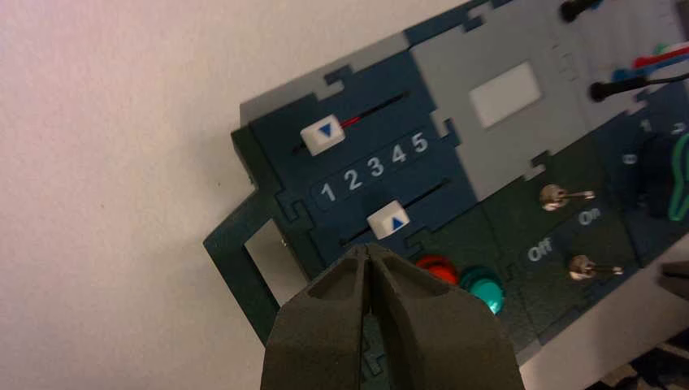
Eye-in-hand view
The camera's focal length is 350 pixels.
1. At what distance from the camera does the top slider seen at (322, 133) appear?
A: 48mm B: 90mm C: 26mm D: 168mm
D
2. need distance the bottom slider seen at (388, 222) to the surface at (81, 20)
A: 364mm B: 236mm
B
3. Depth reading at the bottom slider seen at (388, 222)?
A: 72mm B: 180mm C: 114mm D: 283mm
B
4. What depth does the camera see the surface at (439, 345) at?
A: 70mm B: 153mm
A
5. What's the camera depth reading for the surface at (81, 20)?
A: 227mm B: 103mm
A
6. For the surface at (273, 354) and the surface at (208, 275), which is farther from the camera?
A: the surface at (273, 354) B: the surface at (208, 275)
B
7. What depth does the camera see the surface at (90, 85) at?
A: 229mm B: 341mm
A
